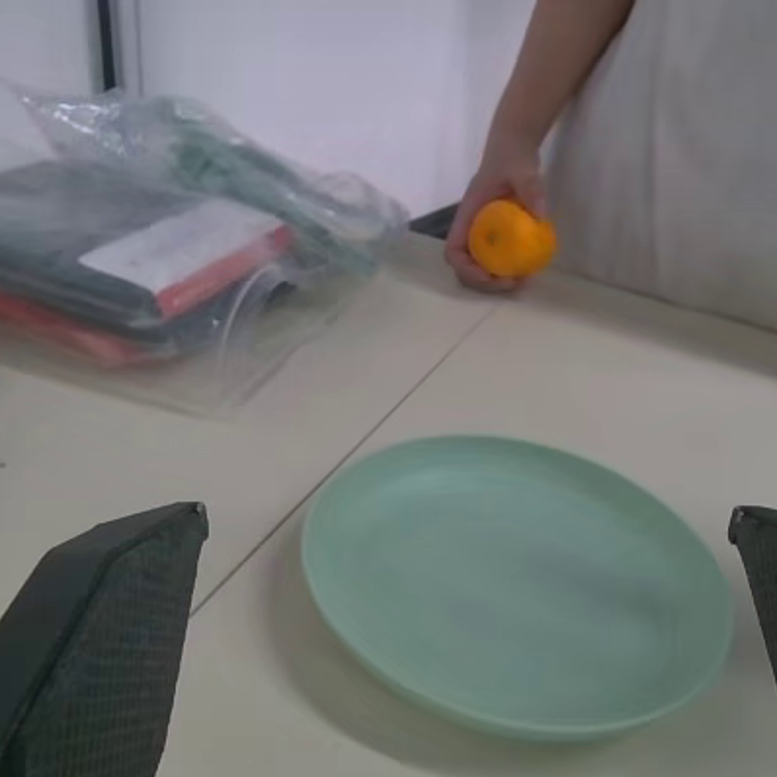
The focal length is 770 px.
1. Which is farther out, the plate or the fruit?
fruit
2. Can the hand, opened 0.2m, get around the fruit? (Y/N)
Y
